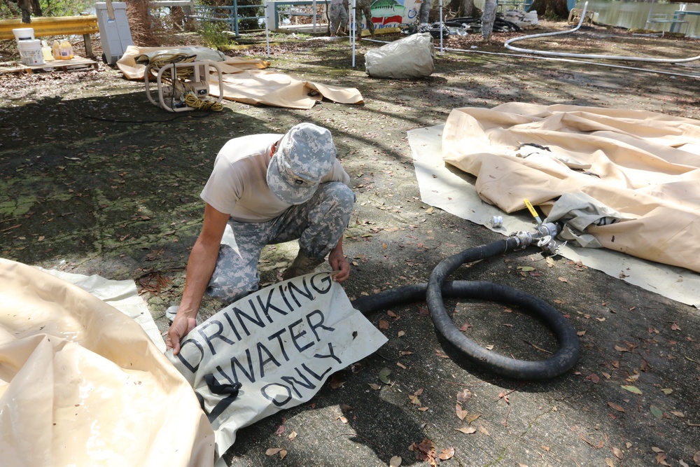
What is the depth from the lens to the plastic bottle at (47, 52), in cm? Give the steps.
Edge pixels: (42, 40), (49, 61)
Physical span across the line of sight: about 38.9 cm
Apparent span = sqrt((49 - 42)^2 + (61 - 40)^2) = 22 px
Focal length: about 470 px
Depth = focal length * physical span / apparent span = 470 * 38.9 / 22 = 831.0 cm
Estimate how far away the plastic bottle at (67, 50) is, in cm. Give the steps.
Edge pixels: (64, 39), (66, 59)
Physical span across the line of sight: about 37.0 cm
Apparent span = sqrt((66 - 64)^2 + (59 - 39)^2) = 20 px
Depth = focal length * physical span / apparent span = 470 * 37.0 / 20 = 869.5 cm
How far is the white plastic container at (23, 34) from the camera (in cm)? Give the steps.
Edge pixels: (13, 34), (34, 34)
Physical span across the line of sight: about 34.4 cm
Apparent span = 34 - 13 = 21 px
Depth = focal length * physical span / apparent span = 470 * 34.4 / 21 = 769.9 cm
